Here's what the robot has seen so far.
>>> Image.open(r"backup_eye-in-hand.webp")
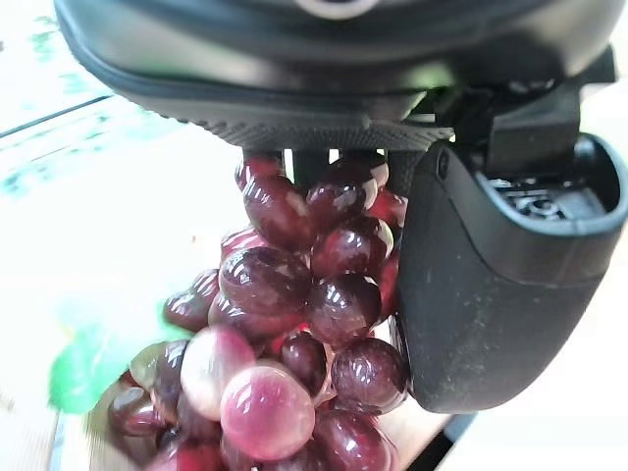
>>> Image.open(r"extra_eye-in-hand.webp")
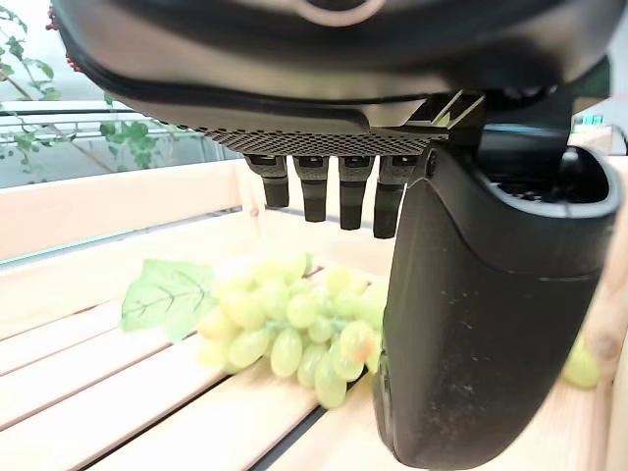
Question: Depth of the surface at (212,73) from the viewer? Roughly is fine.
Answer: 5 centimetres

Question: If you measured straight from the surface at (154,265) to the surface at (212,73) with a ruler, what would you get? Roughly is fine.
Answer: 21 centimetres

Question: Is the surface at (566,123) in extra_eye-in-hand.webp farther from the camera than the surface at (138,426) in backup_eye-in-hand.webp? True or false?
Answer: False

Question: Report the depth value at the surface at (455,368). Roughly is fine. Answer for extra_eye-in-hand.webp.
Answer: 6 centimetres

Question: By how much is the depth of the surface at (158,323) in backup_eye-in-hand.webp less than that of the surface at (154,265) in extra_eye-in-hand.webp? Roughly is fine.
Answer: 10 centimetres

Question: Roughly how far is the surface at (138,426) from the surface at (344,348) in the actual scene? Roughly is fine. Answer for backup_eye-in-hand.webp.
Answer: 9 centimetres

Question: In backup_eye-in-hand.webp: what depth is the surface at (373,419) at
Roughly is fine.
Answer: 9 centimetres

